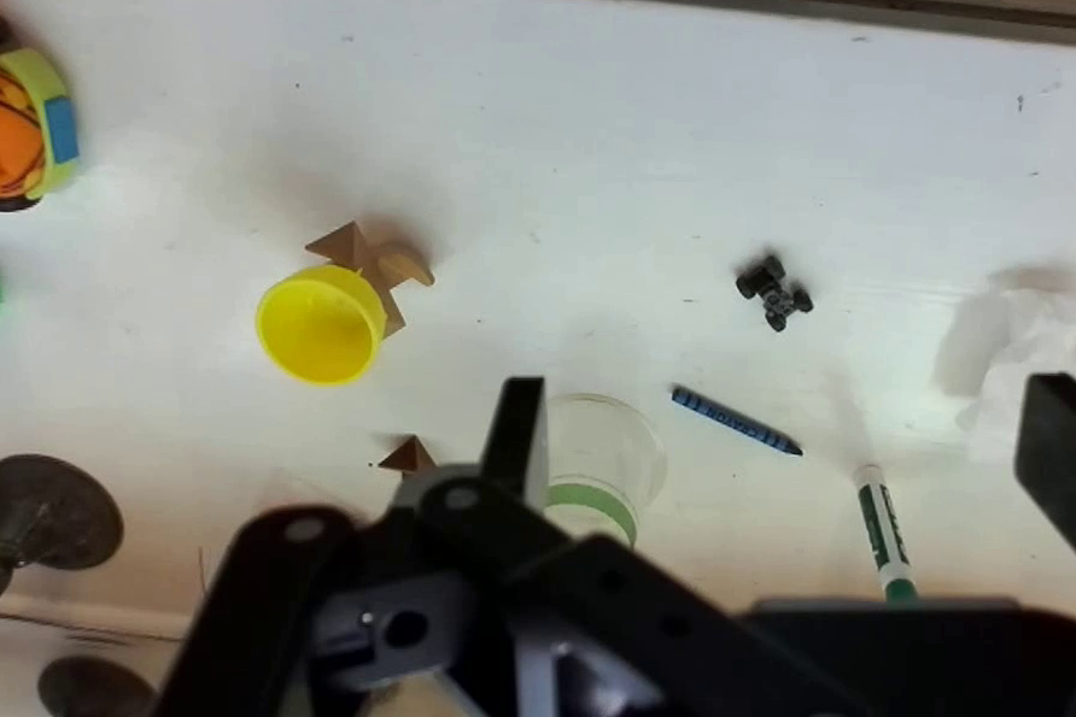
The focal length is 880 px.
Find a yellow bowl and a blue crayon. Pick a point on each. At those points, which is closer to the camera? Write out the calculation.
Yellow bowl: pixel (319, 311), depth ≈ 44.6 cm
Blue crayon: pixel (683, 395), depth ≈ 50.9 cm
Depths: 44.6 < 50.9
Answer: yellow bowl
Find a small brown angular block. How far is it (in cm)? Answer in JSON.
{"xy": [409, 450], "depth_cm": 53.6}
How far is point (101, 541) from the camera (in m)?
0.59
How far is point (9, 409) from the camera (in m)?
0.56
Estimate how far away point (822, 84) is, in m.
0.43
